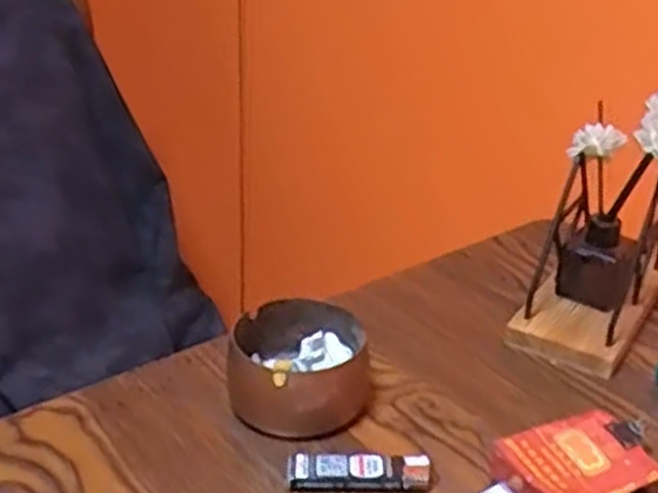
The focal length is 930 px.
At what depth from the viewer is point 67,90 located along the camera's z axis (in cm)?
108.6

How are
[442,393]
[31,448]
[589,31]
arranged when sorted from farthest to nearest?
[589,31], [442,393], [31,448]

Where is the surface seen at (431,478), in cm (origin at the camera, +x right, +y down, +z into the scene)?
(5.9, 13.3, 53.2)

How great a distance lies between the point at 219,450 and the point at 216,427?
1.9 cm

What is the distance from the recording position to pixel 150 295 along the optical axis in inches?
43.49

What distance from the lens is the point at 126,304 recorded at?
1.080 meters

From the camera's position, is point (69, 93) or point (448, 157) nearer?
point (69, 93)

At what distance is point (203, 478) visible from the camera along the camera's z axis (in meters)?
0.542

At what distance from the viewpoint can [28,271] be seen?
106.9cm

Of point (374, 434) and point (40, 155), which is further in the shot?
point (40, 155)

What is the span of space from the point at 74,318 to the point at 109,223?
0.405ft

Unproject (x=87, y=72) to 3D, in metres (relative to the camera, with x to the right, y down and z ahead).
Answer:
(-0.278, -0.201, 1.096)

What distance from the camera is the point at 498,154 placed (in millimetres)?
1864

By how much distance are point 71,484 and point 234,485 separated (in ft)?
0.298

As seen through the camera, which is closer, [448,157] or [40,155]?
[40,155]

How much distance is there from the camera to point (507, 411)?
602 mm

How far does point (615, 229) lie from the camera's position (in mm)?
679

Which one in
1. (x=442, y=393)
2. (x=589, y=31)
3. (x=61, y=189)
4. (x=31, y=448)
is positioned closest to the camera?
(x=31, y=448)

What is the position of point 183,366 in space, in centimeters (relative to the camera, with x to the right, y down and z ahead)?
(-9.7, 8.1, 63.2)

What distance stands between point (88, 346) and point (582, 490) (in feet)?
2.217

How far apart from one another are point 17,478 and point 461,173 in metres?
1.451

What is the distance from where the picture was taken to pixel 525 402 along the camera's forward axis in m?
0.614

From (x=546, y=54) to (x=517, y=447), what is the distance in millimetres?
1333
